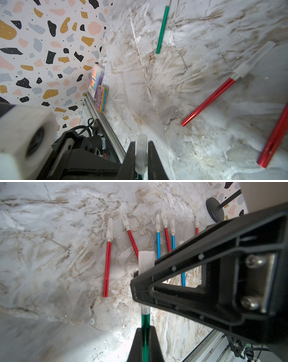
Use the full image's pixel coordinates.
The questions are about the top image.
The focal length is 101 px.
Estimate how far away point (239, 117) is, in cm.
12.6
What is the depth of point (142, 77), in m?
0.258
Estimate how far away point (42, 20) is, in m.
0.378
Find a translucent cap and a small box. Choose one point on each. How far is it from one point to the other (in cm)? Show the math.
Translucent cap: at (141, 153), depth ≈ 7.2 cm
Small box: at (102, 99), depth ≈ 37.7 cm
Difference across the image ≈ 14.8 cm
Depth difference = 37.7 − 7.2 = 30.5 cm
Total distance = √(difference across the image² + depth difference²) = √(14.8² + 30.5²) = 33.9 cm
